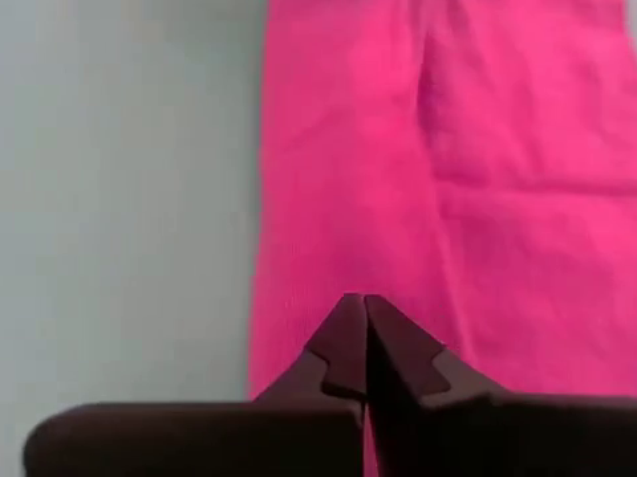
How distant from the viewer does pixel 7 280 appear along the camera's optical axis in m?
0.170

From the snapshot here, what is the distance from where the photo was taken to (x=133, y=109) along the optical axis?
20.0cm

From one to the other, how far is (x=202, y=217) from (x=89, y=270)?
50 mm

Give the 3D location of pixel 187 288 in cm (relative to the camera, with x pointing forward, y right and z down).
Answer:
(17.7, -5.4, 2.1)

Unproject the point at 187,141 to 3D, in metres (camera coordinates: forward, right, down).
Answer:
(0.198, -0.060, -0.045)

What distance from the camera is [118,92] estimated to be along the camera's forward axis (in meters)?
0.202

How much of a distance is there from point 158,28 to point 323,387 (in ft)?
0.707

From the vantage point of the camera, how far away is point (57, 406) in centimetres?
15.7

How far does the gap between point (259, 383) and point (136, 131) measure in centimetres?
12.6

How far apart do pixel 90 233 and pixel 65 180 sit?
28 mm

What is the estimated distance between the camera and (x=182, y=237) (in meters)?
0.184

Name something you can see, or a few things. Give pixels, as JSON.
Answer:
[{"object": "folded band", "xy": [344, 265]}]

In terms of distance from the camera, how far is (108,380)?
162mm

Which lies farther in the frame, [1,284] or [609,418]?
[1,284]

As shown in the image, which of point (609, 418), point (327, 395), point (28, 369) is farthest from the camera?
point (28, 369)

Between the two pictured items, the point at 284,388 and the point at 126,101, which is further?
the point at 126,101

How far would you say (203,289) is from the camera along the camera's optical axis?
178 millimetres

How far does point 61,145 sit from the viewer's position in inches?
7.55
